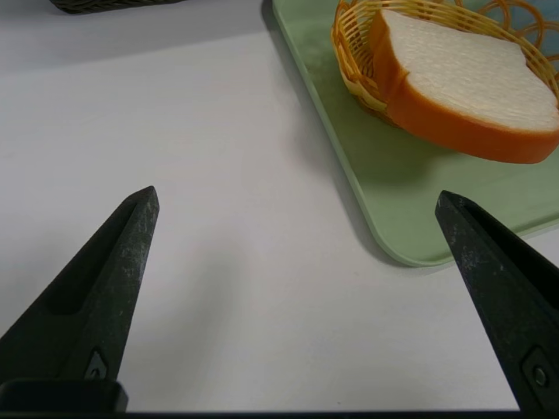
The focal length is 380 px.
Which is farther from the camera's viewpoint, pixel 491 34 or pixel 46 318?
pixel 491 34

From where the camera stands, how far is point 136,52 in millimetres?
284

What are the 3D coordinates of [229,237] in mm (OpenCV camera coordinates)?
(-32, 18, 239)

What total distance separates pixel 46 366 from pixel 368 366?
0.645 feet

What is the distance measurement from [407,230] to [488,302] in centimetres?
16.4

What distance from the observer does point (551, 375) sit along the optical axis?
0.07 metres

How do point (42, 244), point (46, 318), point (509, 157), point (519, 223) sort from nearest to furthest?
point (46, 318)
point (509, 157)
point (42, 244)
point (519, 223)

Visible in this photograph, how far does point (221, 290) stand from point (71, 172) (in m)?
0.13

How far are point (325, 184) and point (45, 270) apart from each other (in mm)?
185

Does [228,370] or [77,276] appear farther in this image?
[228,370]

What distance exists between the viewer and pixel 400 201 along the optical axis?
0.26m

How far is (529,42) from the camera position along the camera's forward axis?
280 millimetres

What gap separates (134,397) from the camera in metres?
0.20

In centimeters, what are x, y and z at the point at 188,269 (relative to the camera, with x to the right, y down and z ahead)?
(-5.6, 3.7, 22.8)

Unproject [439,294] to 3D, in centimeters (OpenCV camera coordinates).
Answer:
(10.3, 5.5, 24.5)

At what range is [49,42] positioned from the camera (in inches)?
10.89

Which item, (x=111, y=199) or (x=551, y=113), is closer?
(x=551, y=113)

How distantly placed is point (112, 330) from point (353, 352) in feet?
0.57

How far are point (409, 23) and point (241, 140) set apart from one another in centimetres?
14.0

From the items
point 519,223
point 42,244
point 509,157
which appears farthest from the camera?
point 519,223

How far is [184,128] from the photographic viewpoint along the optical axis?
0.27 meters

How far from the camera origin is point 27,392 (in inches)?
2.18

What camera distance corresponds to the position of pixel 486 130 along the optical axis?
18.7 cm
